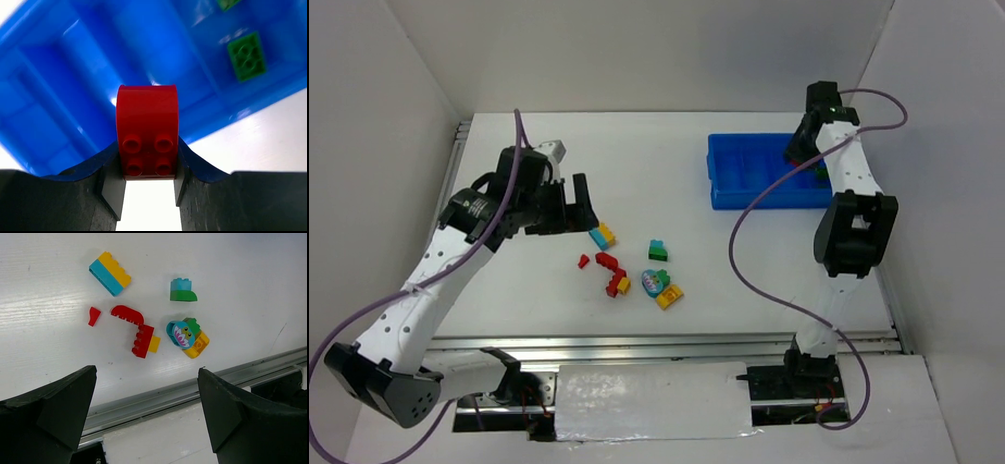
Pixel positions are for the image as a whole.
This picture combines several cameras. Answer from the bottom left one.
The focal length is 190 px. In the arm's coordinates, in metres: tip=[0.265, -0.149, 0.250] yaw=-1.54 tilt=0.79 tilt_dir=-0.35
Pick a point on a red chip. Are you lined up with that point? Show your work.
Red chip: pixel (94, 315)
Spot straight below the gripper: (108, 339)
Gap right in the picture ≈ -0.027 m
Gap up in the picture ≈ 0.047 m
Picture right, in the arm's axes = (cos(yaw), sin(yaw)) = (cos(-1.54), sin(-1.54)) = (0.031, -1.000)
Picture up, in the arm's axes = (-sin(yaw), cos(yaw)) = (1.000, 0.031)
Move = gap right × picture right + gap up × picture up = -0.027 × (0.031, -1.000) + 0.047 × (1.000, 0.031) = (0.046, 0.028) m
Target = tip + move = (0.265, -0.149) + (0.046, 0.028) = (0.311, -0.121) m
Distance to move = √(0.046² + 0.028²) = 0.054 m
Lined up (within 0.02 m)? 0.054 ≥ 0.02, so no
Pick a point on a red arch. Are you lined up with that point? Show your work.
Red arch: pixel (127, 313)
Spot straight below the gripper: (108, 339)
Gap right in the picture ≈ 0.032 m
Gap up in the picture ≈ 0.050 m
Picture right, in the arm's axes = (cos(yaw), sin(yaw)) = (cos(-1.54), sin(-1.54)) = (0.031, -1.000)
Picture up, in the arm's axes = (-sin(yaw), cos(yaw)) = (1.000, 0.031)
Move = gap right × picture right + gap up × picture up = 0.032 × (0.031, -1.000) + 0.050 × (1.000, 0.031) = (0.051, -0.030) m
Target = tip + move = (0.265, -0.149) + (0.051, -0.030) = (0.316, -0.179) m
Distance to move = √(0.051² + (-0.030)²) = 0.059 m
Lined up (within 0.02 m)? 0.059 ≥ 0.02, so no
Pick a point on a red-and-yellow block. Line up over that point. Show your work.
Red-and-yellow block: pixel (144, 340)
Spot straight below the gripper: (108, 339)
Gap right in the picture ≈ 0.063 m
Gap up in the picture ≈ 0.001 m
Picture right, in the arm's axes = (cos(yaw), sin(yaw)) = (cos(-1.54), sin(-1.54)) = (0.031, -1.000)
Picture up, in the arm's axes = (-sin(yaw), cos(yaw)) = (1.000, 0.031)
Move = gap right × picture right + gap up × picture up = 0.063 × (0.031, -1.000) + 0.001 × (1.000, 0.031) = (0.003, -0.063) m
Target = tip + move = (0.265, -0.149) + (0.003, -0.063) = (0.268, -0.212) m
Distance to move = √(0.003² + (-0.063)²) = 0.063 m
Lined up already (within 0.02 m)? 0.063 ≥ 0.02, so no
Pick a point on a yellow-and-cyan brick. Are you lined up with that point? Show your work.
Yellow-and-cyan brick: pixel (110, 273)
Spot straight below the gripper: (108, 339)
Gap right in the picture ≈ 0.002 m
Gap up in the picture ≈ 0.118 m
Picture right, in the arm's axes = (cos(yaw), sin(yaw)) = (cos(-1.54), sin(-1.54)) = (0.031, -1.000)
Picture up, in the arm's axes = (-sin(yaw), cos(yaw)) = (1.000, 0.031)
Move = gap right × picture right + gap up × picture up = 0.002 × (0.031, -1.000) + 0.118 × (1.000, 0.031) = (0.118, 0.002) m
Target = tip + move = (0.265, -0.149) + (0.118, 0.002) = (0.383, -0.147) m
Distance to move = √(0.118² + 0.002²) = 0.118 m
Lined up (within 0.02 m)? 0.118 ≥ 0.02, so no
